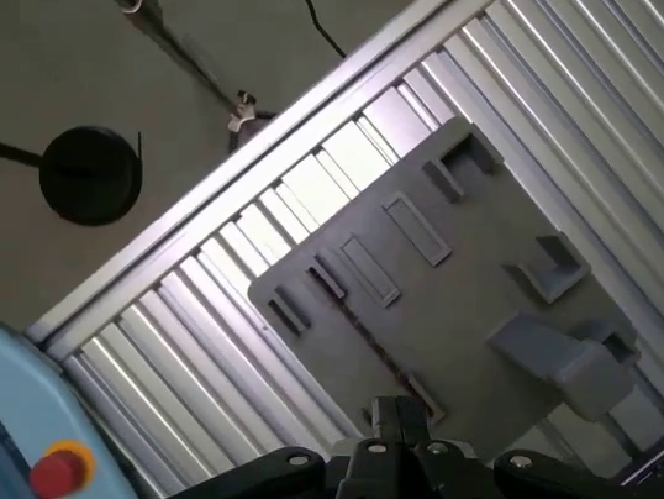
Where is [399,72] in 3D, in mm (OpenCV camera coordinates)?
(50, -132, 365)

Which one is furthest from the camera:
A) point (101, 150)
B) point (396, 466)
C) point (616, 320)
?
point (101, 150)

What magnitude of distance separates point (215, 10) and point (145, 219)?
1.724 ft

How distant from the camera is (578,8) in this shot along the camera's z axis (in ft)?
1.17

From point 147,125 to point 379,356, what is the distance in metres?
1.03

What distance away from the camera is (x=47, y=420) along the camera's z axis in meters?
0.34

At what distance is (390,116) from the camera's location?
14.40 inches

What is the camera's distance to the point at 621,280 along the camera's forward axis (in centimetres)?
35.6

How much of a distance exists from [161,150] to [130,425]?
3.069ft

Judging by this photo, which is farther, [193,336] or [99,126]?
[99,126]

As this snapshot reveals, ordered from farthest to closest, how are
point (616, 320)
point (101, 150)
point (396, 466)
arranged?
point (101, 150) > point (616, 320) > point (396, 466)

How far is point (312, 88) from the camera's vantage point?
1.207 ft

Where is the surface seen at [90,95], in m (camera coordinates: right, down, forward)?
(-0.578, -0.368, 1.203)

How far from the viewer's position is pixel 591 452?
1.170 feet

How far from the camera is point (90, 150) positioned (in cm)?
116.9

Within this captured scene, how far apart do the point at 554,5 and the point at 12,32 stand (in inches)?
51.50

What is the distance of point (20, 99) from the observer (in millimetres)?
1215

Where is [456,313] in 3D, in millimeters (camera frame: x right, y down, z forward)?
(92, 47, 355)

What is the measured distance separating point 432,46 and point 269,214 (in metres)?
0.17

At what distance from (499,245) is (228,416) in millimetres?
241

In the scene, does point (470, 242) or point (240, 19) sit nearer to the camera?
point (470, 242)

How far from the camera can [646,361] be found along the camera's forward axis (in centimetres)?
35.4

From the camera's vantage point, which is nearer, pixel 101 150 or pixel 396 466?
pixel 396 466
